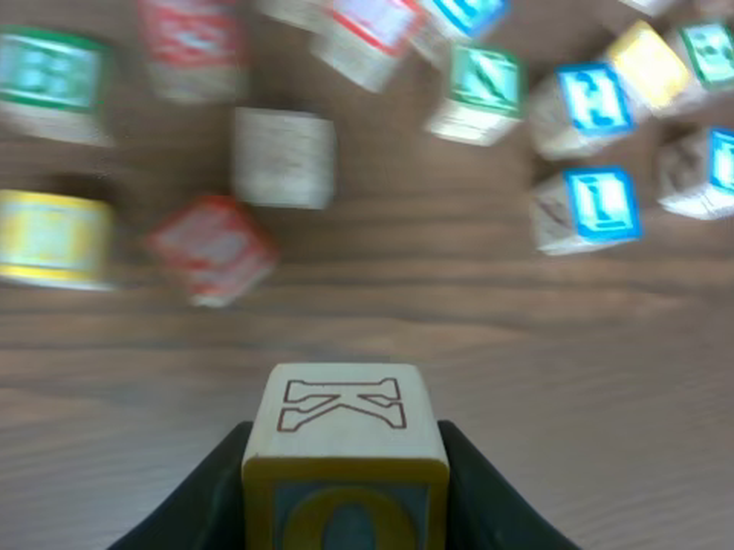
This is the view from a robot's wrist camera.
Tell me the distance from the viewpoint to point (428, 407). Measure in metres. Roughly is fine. 0.09 metres
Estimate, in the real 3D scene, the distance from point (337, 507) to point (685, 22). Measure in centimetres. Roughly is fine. 34 centimetres
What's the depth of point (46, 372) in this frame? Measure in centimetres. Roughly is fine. 18 centimetres
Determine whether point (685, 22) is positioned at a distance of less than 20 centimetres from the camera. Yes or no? no
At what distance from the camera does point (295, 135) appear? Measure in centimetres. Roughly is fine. 19 centimetres
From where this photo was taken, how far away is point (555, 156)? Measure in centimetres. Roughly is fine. 25 centimetres
